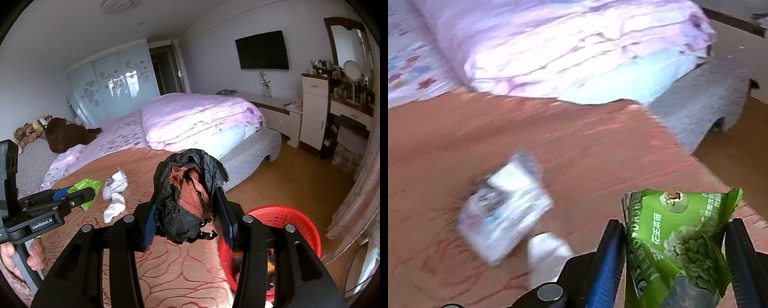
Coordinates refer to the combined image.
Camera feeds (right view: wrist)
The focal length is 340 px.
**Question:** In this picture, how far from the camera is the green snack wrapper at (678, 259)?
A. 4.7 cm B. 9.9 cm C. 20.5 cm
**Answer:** B

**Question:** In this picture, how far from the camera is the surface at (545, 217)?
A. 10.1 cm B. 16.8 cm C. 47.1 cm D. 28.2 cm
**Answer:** D

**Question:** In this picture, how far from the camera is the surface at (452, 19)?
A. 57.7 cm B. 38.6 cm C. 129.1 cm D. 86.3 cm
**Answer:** D

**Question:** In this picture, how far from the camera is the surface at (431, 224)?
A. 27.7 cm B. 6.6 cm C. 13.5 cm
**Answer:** A

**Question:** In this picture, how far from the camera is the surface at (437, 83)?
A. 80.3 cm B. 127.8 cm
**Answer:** A

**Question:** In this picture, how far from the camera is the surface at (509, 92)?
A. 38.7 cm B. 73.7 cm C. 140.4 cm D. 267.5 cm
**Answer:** B

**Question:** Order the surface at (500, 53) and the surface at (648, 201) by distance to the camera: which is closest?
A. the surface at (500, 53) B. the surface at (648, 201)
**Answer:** B

